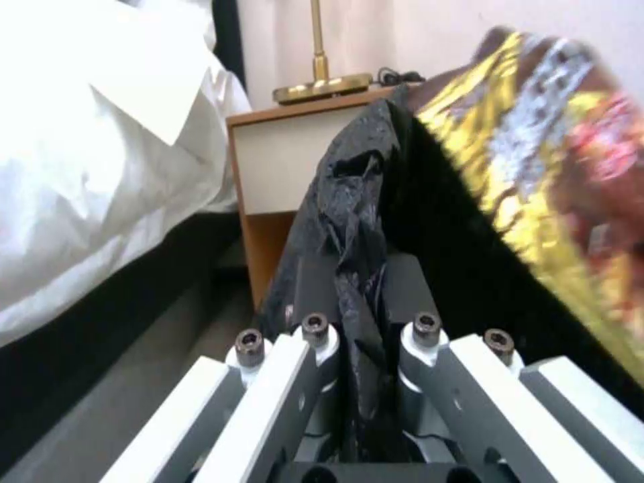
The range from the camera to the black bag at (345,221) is 119 mm.
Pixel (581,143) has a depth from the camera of 130 mm.
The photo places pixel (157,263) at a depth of 594 mm.
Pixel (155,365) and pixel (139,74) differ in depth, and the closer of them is pixel (139,74).
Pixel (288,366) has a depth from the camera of 78 mm.
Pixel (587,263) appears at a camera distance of 120 mm.
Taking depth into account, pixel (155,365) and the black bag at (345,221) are 684 mm apart.
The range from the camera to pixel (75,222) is 389 mm.
